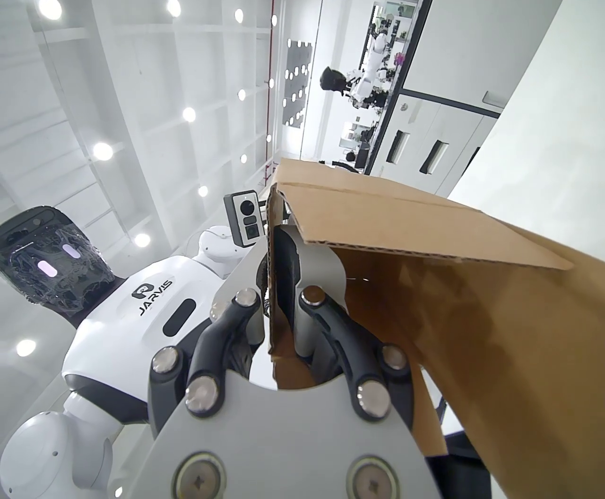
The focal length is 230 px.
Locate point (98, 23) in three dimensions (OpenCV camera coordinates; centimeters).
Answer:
(-197.3, -224.1, 209.3)

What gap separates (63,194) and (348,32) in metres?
6.869

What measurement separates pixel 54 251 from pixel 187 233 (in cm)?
399.7

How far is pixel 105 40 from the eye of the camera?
220.7cm

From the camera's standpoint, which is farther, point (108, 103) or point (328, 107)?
point (328, 107)

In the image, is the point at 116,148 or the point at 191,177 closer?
the point at 116,148

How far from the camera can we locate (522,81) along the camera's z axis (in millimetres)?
377

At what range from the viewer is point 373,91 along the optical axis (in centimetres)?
183.4

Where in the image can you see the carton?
(448, 307)

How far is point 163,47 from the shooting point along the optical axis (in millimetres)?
3030

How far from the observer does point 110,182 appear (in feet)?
9.385

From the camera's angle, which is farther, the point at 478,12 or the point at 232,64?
the point at 232,64

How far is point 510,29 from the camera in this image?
0.489 m

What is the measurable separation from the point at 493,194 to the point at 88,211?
363.6 centimetres

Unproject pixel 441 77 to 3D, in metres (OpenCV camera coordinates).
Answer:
(0.439, -0.478, 0.619)

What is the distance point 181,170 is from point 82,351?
13.042 feet

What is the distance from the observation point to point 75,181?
2.504 metres

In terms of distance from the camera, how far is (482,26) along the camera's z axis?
1.667 ft
